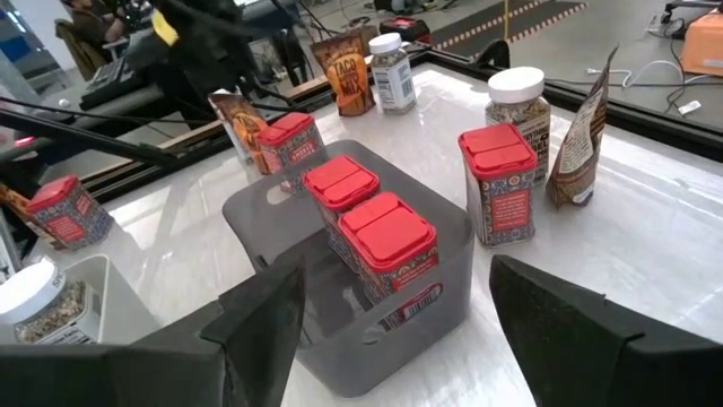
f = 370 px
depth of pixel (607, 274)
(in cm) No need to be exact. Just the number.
27

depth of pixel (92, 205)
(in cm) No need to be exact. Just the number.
52

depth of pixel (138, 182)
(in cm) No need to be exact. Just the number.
62

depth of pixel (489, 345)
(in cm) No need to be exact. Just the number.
26

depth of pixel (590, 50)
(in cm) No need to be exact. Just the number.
270

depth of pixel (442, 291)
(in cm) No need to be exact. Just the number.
23

